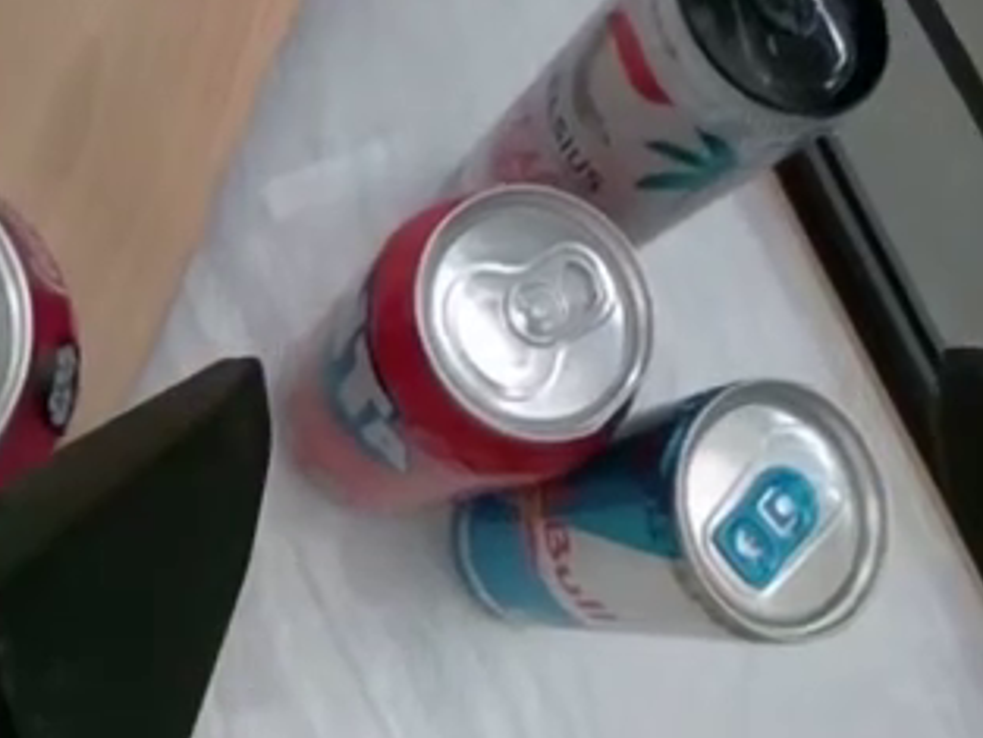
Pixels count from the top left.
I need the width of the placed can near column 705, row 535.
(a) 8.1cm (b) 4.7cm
(b) 4.7cm
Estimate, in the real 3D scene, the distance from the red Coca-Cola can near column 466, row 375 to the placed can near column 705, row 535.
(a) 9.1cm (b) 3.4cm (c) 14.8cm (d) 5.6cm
(d) 5.6cm
